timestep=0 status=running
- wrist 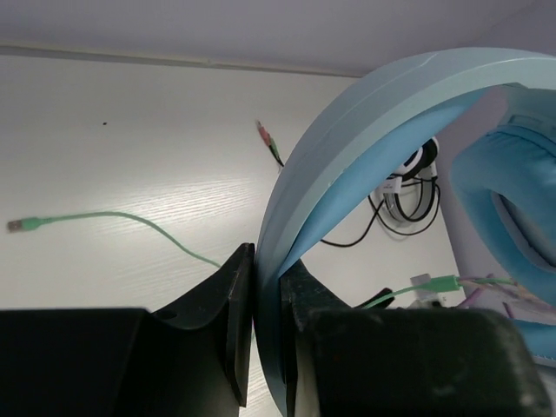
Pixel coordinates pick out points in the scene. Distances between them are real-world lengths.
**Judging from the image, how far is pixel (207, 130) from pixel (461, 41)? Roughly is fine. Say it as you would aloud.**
five hundred ninety-nine millimetres

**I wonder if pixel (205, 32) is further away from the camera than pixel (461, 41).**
no

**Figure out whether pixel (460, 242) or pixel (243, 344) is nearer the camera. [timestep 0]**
pixel (243, 344)

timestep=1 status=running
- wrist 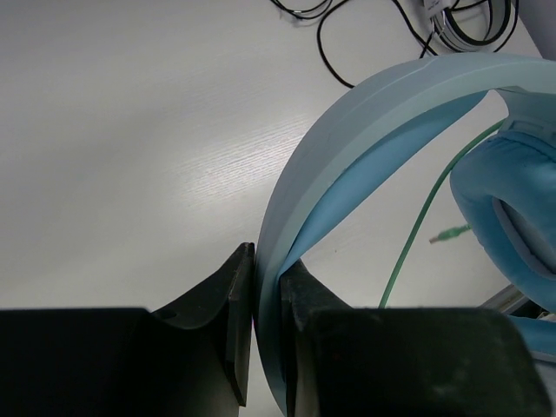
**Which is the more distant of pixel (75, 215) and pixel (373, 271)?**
pixel (373, 271)

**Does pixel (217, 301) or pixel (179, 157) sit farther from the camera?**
pixel (179, 157)

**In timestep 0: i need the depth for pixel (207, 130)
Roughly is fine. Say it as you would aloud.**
five hundred forty-three millimetres

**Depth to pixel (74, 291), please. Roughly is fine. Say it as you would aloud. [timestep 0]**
four hundred nine millimetres

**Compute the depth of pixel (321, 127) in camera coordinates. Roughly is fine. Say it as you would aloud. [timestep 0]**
one hundred sixteen millimetres

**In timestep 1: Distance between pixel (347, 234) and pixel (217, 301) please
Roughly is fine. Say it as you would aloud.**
three hundred eighty millimetres

